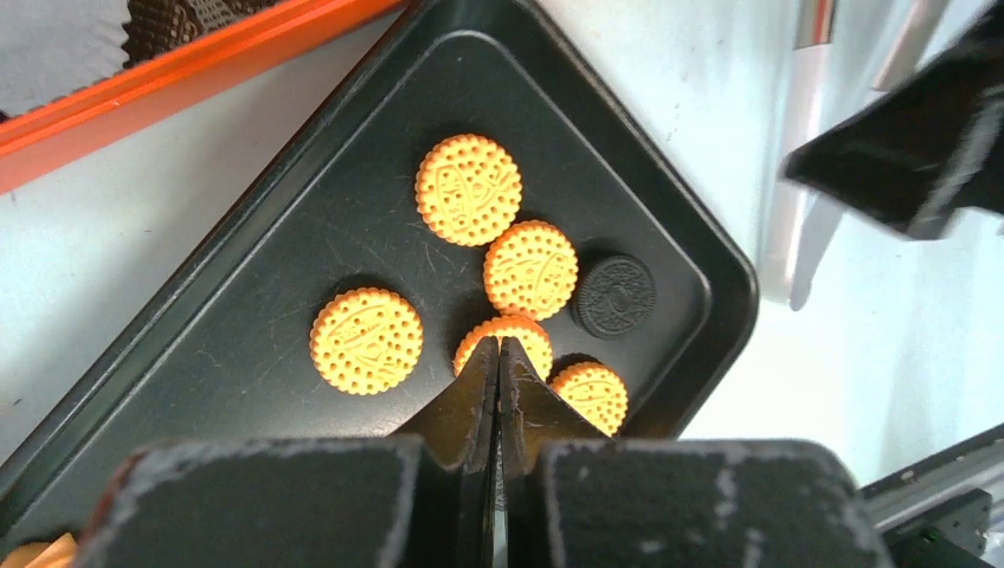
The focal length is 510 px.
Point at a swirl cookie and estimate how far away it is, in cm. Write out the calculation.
Location: (532, 263)
Endpoints: (522, 315), (540, 222)
Span in the image = sqrt((540 - 522)^2 + (315 - 222)^2) = 95 px
Physical span ≈ 4.5 cm
Depth = focal length * physical span / span in the image = 510 * 4.5 / 95 = 24.2 cm
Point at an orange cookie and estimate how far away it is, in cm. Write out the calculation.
Location: (469, 188)
Endpoints: (468, 135), (468, 245)
Span in the image = 245 - 135 = 110 px
Physical span ≈ 4.8 cm
Depth = focal length * physical span / span in the image = 510 * 4.8 / 110 = 22.3 cm
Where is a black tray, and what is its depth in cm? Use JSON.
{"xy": [471, 68], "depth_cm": 22.5}
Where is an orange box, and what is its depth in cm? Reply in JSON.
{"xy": [53, 135], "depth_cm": 14.2}
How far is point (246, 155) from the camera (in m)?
0.20
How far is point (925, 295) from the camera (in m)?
0.38
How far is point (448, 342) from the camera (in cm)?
24.7
